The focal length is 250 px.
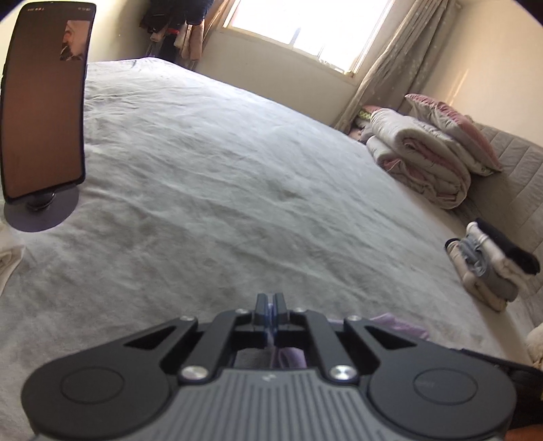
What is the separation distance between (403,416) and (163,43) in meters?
2.686

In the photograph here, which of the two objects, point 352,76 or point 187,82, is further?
point 352,76

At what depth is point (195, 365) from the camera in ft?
0.202

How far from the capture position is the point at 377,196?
0.607 m

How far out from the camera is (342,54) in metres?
1.986

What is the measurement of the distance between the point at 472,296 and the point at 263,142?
1.930 ft

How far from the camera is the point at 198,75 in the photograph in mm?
1198

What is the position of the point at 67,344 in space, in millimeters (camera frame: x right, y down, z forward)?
(-116, 61, 102)

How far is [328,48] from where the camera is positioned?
196.5cm

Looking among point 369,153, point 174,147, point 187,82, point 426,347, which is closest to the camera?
point 426,347

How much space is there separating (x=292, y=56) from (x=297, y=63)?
83 mm

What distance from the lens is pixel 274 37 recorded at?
1.927 m

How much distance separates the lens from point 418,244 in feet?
1.561

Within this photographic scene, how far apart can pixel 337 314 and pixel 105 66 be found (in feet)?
4.034

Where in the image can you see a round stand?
(42, 217)

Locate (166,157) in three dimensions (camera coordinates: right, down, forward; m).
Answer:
(-0.137, -0.110, 0.309)

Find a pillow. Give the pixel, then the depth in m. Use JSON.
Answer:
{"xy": [459, 125], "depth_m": 0.811}

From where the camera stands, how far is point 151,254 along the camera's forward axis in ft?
0.603

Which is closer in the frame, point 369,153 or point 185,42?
point 369,153
